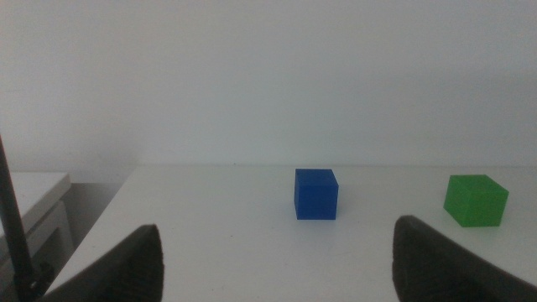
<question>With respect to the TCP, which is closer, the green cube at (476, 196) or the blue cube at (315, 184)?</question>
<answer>the blue cube</answer>
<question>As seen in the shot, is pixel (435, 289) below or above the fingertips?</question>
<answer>below</answer>
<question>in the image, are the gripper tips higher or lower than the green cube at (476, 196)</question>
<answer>lower</answer>
